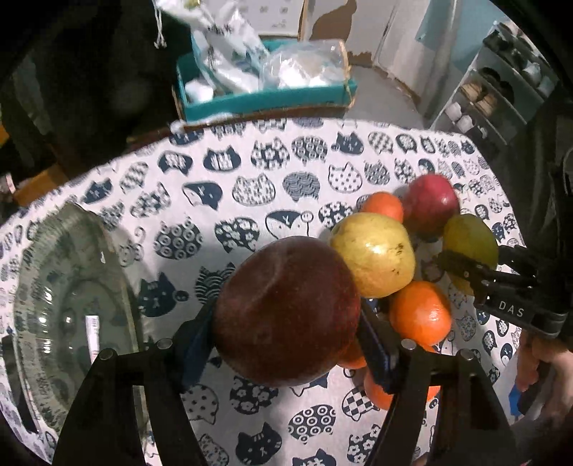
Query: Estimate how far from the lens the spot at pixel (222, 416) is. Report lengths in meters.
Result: Its depth is about 0.116 m.
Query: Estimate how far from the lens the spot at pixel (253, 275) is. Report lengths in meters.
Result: Its depth is about 0.088 m.
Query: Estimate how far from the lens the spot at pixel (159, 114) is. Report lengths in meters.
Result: Its depth is about 0.472 m.
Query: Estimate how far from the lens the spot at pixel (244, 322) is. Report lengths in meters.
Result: Its depth is about 0.076 m.
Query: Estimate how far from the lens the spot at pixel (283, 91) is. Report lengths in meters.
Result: Its depth is about 0.312 m.
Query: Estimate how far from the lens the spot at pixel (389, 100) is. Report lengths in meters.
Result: Its depth is about 1.029 m.
